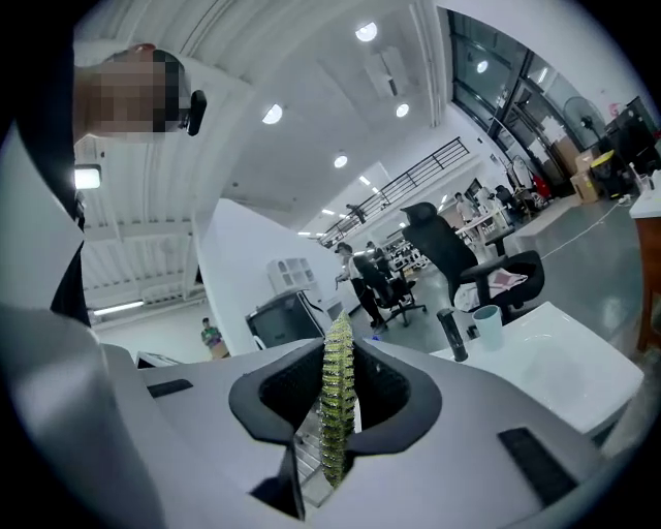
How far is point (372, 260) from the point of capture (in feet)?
6.811

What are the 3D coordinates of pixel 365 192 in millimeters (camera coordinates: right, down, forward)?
(1092, -2902, 6042)

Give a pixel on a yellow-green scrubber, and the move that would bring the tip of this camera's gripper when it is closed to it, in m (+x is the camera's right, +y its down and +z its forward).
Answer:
[336, 398], offset (0.006, 0.027, -0.031)

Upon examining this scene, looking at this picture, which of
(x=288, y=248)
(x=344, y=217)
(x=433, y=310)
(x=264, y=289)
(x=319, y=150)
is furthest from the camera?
(x=344, y=217)

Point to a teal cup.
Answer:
(486, 329)

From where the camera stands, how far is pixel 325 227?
6871mm

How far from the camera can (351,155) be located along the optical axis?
4982 mm

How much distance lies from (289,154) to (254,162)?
1072mm

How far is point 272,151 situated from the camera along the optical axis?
12.138 ft

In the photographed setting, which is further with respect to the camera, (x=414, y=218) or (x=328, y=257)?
(x=328, y=257)

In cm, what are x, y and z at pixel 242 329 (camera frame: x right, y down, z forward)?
(-96.0, 65.6, 134.8)

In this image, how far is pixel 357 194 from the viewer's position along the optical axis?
6.203 metres

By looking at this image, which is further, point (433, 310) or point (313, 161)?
point (313, 161)

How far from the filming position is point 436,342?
1.226 metres

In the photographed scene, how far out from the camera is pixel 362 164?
5.608 metres

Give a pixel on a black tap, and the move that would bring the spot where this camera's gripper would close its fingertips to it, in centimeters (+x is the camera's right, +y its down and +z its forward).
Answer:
(449, 336), offset (33.7, 16.4, 27.5)

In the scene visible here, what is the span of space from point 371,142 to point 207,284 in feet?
20.102

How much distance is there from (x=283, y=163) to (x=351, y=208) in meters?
3.179

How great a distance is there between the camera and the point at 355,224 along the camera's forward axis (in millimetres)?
6384

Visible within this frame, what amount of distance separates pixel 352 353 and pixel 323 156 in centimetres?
584.1
